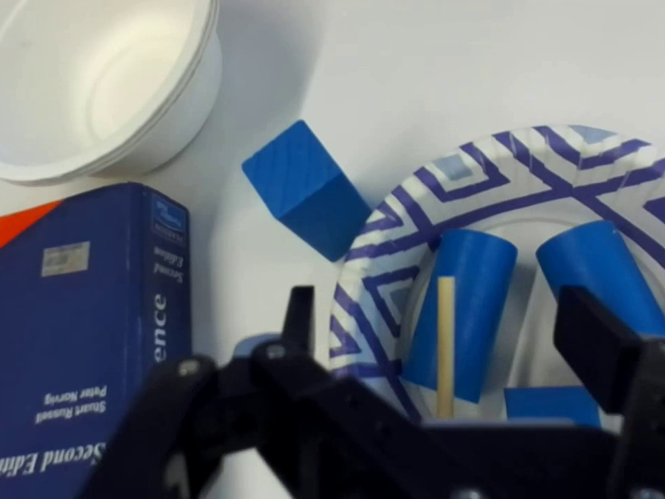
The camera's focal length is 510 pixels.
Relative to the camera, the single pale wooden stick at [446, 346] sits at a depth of 5.6 in.
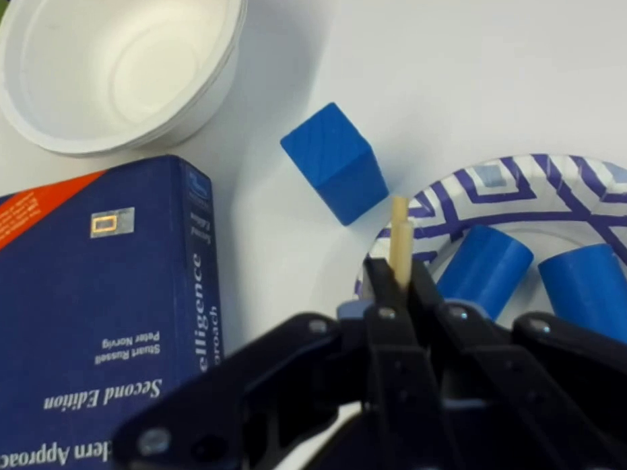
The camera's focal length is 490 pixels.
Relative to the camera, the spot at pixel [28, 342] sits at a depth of 9.3 in.
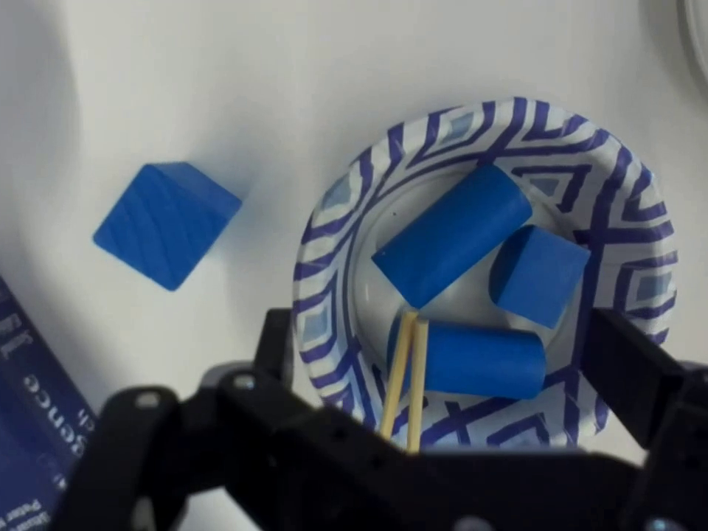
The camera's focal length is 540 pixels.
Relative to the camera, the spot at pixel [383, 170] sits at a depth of 7.3 in.
